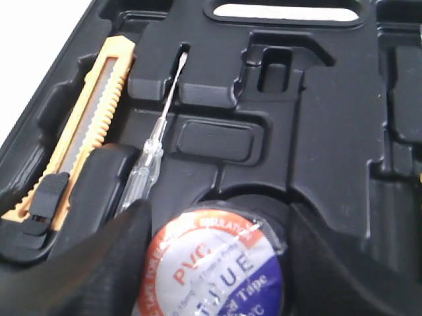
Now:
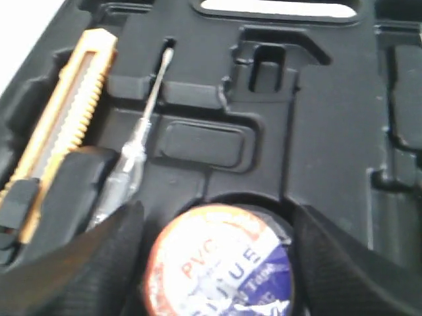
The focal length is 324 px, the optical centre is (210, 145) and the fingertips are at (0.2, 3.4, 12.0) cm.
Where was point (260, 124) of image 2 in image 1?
[268, 122]
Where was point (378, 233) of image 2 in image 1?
[376, 218]
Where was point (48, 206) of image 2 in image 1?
[76, 197]
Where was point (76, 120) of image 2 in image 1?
[99, 120]
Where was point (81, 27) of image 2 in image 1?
[103, 35]
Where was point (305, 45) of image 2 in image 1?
[311, 48]
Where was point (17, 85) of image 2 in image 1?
[46, 89]
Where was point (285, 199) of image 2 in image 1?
[291, 189]
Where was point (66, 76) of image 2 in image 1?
[90, 79]
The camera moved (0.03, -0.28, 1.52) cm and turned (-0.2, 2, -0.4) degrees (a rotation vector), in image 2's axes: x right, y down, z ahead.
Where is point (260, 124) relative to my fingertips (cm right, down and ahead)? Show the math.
Same point in image 1: (268, 122)
Lens distortion: small
Without the rotation = (268, 122) rotated by (0.2, -2, 0.4) degrees = (257, 121)
Disparity in x = 257 − 260 = -3 px, too small to triangulate
Depth by eye ≈ 16.8 cm
Right of the camera = (x − centre x) × depth ÷ focal length = (260 − 210) × 16.8 ÷ 324 = 2.6 cm
Down from the camera = (y − centre y) × depth ÷ focal length = (124 − 145) × 16.8 ÷ 324 = -1.1 cm
From the fingertips = (right, down, depth) − fingertips = (2.6, -1.1, 16.8) − (0.2, 3.4, 12.0) = (2.4, -4.5, 4.8) cm
Between the fingers? no
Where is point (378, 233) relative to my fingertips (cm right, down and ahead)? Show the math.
Same point in image 1: (376, 218)
Lens distortion: small
Without the rotation = (376, 218) rotated by (0.2, -2, 0.4) degrees = (361, 217)
Disparity in x = 361 − 378 = -17 px
Pixels from centre = 361 − 210 = 151 px
Depth = (focal length × move right − pixels from centre × move ahead) ÷ disparity = (324 × 0.03 − 151 × 1.52) ÷ (-17) = (9.72 − 229.52) ÷ (-17) = -219.8 ÷ (-17) = 12.9 cm
Right of the camera = (x − centre x) × depth ÷ focal length = (378 − 210) × 12.9 ÷ 324 = 6.7 cm
Down from the camera = (y − centre y) × depth ÷ focal length = (233 − 145) × 12.9 ÷ 324 = 3.5 cm
From the fingertips = (right, down, depth) − fingertips = (6.7, 3.5, 12.9) − (0.2, 3.4, 12.0) = (6.5, 0.1, 0.9) cm
Between the fingers? no
